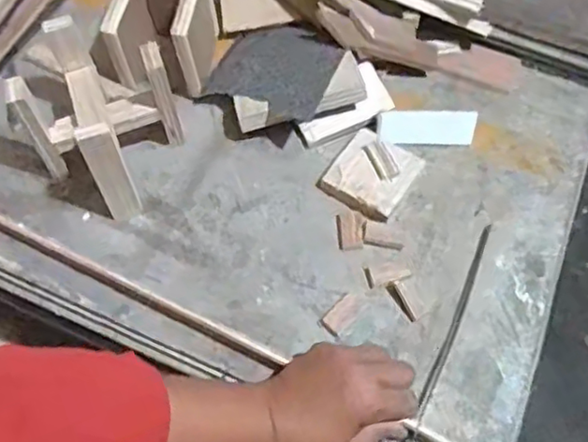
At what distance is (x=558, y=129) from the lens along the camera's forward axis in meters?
0.642

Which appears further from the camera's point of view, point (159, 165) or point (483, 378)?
point (159, 165)

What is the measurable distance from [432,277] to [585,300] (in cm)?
108.2

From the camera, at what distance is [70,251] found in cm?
53.5

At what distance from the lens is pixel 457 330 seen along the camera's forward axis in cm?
52.3

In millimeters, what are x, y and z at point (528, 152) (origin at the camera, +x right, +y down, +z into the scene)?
(237, -70, 625)

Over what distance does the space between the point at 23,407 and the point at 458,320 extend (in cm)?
34.8

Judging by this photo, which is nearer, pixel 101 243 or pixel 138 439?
pixel 138 439

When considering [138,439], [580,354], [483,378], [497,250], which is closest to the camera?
[138,439]

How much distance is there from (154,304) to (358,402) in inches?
7.75

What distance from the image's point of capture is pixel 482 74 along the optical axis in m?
0.668

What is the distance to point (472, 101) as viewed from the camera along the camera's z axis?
2.145 feet

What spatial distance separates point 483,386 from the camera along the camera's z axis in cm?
50.7

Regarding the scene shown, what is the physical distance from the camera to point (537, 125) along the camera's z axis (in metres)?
0.645

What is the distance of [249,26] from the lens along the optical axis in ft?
2.188

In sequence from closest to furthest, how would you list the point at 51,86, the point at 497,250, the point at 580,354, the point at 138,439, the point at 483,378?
the point at 138,439 → the point at 483,378 → the point at 497,250 → the point at 51,86 → the point at 580,354

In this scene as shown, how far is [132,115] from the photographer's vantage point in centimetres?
55.9

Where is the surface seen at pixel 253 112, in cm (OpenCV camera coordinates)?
(-3.9, -10.3, 58.8)

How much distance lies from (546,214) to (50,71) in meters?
0.522

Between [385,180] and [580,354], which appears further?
[580,354]

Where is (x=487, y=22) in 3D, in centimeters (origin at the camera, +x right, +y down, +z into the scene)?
(20.1, -20.6, 64.2)

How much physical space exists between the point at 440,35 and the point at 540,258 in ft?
0.869

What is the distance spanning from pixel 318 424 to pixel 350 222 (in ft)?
0.662
